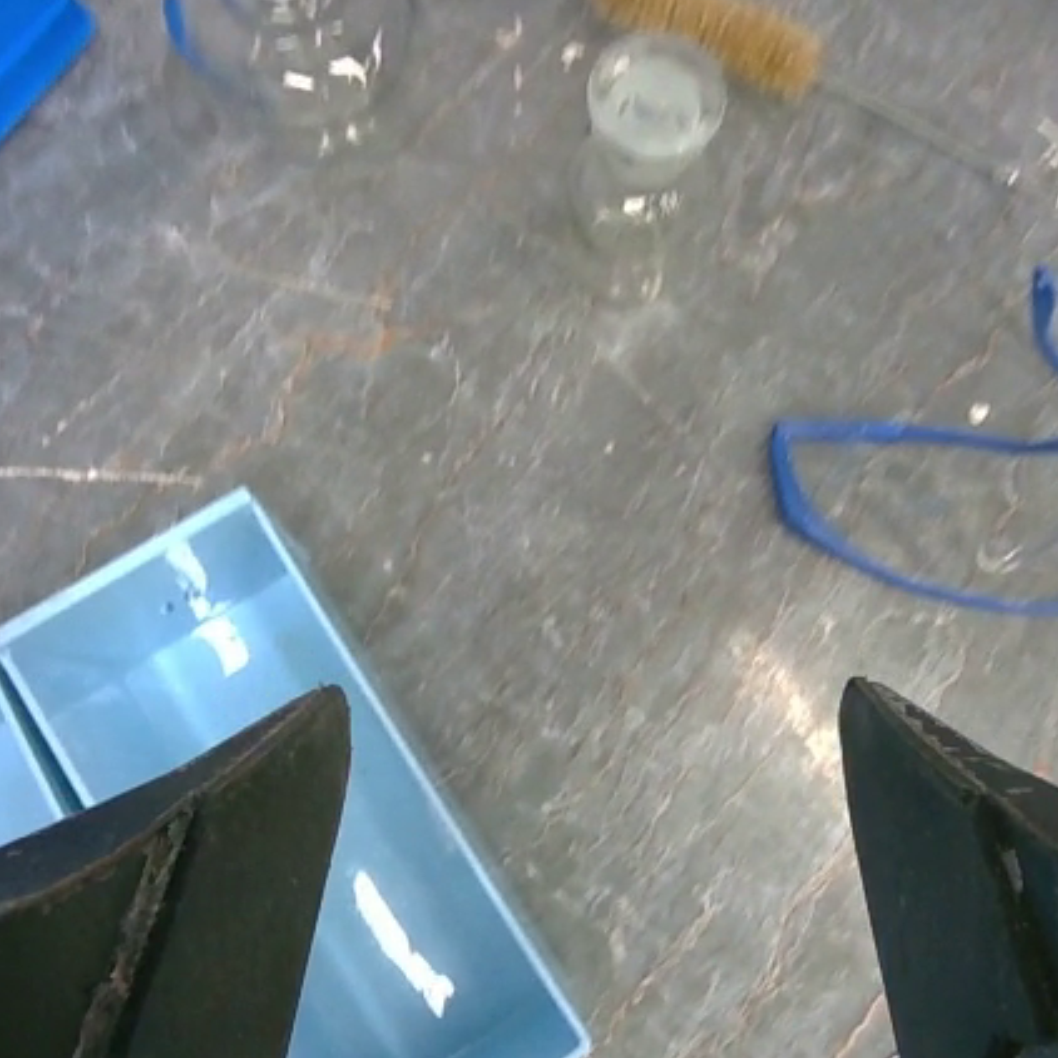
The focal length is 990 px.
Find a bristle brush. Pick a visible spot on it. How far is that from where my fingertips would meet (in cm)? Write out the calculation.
Where the fingertips would meet: pixel (595, 703), depth ≈ 14.9 cm
Bristle brush: pixel (773, 51), depth ≈ 35.7 cm
Ahead = object depth - fingertip depth = 35.7 - 14.9 = 20.8 cm
Right of the fingertips ≈ 6.3 cm
Down from the fingertips ≈ -21.2 cm
Straight-line distance = sqrt(ahead^2 + right^2 + down^2) = sqrt(20.8^2 + 6.3^2 + (-21.2)^2) = 30.4 cm
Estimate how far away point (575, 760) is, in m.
0.322
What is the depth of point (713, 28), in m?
0.356
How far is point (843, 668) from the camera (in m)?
0.336
